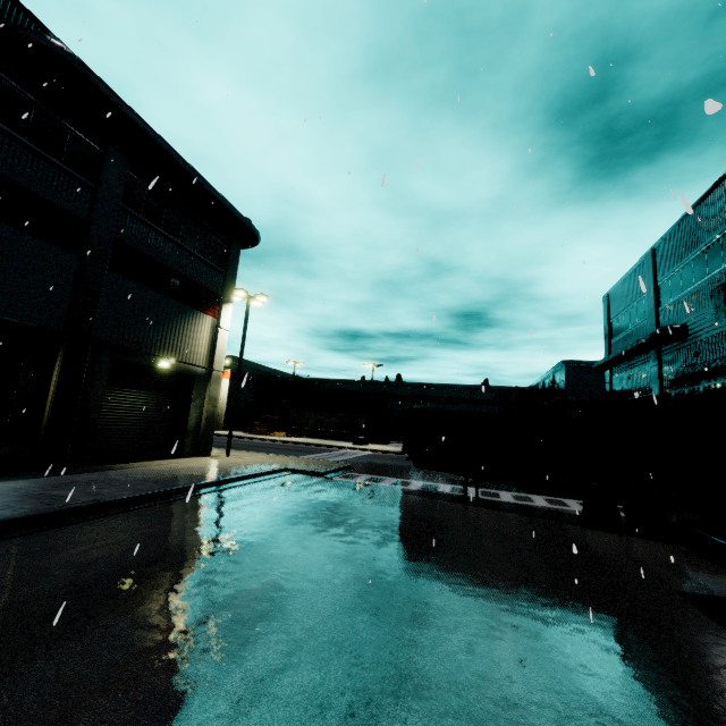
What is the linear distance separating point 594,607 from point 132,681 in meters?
6.85

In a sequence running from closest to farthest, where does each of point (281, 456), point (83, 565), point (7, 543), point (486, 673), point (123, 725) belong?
point (123, 725)
point (486, 673)
point (83, 565)
point (7, 543)
point (281, 456)

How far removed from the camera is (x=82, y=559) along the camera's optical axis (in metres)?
6.45

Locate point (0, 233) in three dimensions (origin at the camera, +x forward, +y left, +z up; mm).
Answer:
(11531, 11513, 4126)

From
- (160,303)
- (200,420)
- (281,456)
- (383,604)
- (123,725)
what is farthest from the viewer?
(281,456)

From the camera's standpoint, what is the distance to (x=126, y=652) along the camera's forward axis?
13.5 ft

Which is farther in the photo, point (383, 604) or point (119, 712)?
point (383, 604)

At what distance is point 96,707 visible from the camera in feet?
11.0

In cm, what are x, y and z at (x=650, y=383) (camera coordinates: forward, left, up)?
(2306, -1827, -133)

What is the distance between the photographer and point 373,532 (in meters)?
9.49

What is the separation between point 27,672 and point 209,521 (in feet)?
18.8

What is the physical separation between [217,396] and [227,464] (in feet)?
15.8

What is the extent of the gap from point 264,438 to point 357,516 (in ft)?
109

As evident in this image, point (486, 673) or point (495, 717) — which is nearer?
point (495, 717)

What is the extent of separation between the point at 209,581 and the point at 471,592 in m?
4.49

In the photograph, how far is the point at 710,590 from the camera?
7.38m

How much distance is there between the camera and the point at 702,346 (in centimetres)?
1794

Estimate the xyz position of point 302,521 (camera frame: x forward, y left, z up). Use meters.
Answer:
(10.02, 1.67, -4.37)

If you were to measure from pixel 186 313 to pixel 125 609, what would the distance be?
16.5 m

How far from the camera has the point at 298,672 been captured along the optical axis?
4.03 metres

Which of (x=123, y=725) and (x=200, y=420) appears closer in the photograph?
(x=123, y=725)

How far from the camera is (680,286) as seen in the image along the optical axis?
2031cm

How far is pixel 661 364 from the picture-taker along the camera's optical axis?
21.7m
